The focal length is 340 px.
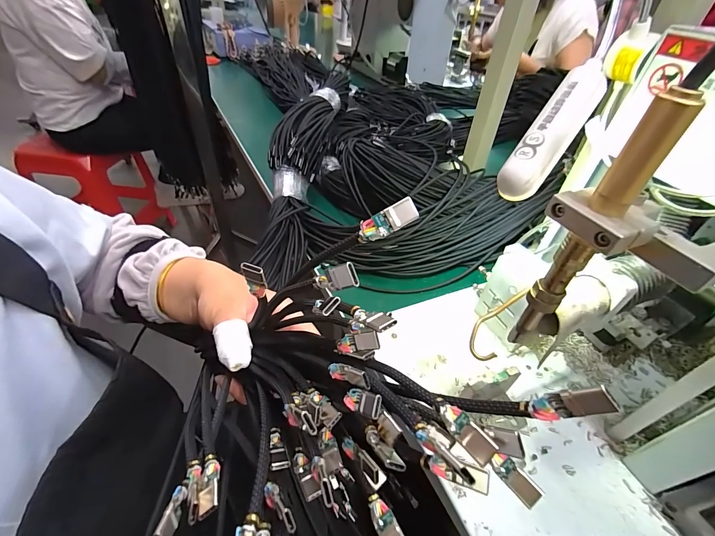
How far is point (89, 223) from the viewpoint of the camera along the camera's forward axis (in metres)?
0.286

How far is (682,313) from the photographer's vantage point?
332mm

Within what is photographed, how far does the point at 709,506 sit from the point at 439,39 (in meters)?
1.159

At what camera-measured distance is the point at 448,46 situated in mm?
1015

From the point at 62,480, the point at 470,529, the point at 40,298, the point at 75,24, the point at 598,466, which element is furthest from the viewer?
the point at 75,24

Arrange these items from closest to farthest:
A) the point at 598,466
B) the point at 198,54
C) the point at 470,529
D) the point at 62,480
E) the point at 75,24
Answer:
1. the point at 62,480
2. the point at 470,529
3. the point at 598,466
4. the point at 198,54
5. the point at 75,24

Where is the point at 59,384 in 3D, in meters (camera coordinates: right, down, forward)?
(-0.165, 0.065, 0.187)

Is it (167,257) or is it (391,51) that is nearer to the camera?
(167,257)

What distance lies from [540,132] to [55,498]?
1.001ft

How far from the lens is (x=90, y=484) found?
0.565 ft

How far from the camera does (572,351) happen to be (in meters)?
0.358

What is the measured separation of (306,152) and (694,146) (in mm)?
439

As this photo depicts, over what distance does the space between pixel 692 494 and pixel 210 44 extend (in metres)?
1.656

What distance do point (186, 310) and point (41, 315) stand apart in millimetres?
99

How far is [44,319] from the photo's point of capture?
0.616 feet

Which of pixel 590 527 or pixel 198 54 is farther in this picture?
pixel 198 54

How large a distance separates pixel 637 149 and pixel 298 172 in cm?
42.3

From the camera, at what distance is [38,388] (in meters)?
0.177

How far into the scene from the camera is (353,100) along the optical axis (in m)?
0.871

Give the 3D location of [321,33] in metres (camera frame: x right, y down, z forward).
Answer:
(-0.238, -1.534, 2.199)

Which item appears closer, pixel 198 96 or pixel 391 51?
pixel 198 96

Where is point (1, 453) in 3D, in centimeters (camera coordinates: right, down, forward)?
(-16.8, 8.8, 15.9)

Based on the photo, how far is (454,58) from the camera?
1.137 m
